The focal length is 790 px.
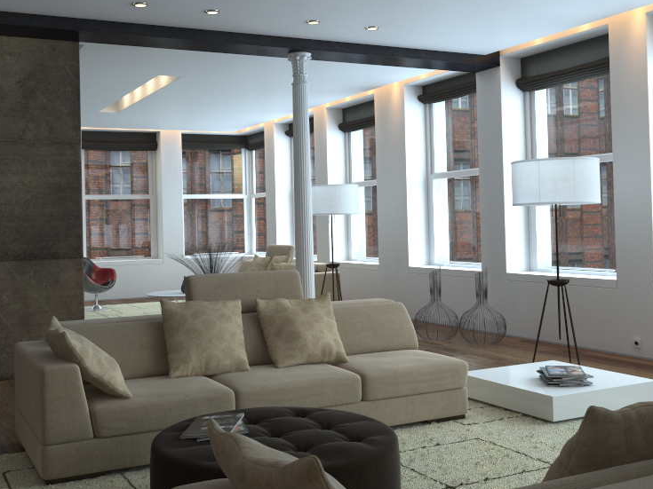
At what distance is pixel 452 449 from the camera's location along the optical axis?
14.2 ft

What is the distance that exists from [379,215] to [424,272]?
1.20 metres

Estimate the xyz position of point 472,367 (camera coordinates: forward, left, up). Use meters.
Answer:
(6.78, -1.22, -1.04)

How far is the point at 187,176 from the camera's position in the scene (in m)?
14.7

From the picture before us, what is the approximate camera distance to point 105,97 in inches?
402

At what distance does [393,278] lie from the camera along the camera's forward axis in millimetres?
10447

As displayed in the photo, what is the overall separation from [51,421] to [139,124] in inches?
390

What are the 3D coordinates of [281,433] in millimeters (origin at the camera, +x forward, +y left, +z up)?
(3430, 197, -814)

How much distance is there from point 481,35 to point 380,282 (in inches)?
163

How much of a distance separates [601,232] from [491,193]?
4.23 feet

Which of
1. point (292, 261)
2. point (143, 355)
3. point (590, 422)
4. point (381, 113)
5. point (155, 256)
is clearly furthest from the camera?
point (155, 256)

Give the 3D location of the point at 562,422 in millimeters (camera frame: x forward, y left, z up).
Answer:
(4861, -1408, -1064)

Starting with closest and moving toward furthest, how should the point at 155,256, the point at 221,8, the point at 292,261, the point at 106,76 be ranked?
the point at 221,8, the point at 106,76, the point at 292,261, the point at 155,256

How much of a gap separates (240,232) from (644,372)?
973cm

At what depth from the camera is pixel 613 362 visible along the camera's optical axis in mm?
6941

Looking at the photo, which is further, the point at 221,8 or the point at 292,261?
the point at 292,261

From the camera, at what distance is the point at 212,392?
4174mm

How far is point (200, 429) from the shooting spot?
3378 mm

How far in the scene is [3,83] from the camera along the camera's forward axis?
6.45 meters

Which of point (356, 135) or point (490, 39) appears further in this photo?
point (356, 135)

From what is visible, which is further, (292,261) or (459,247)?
(292,261)

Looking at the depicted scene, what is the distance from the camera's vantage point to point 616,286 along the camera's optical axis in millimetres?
7317

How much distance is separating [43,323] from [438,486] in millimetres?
4166
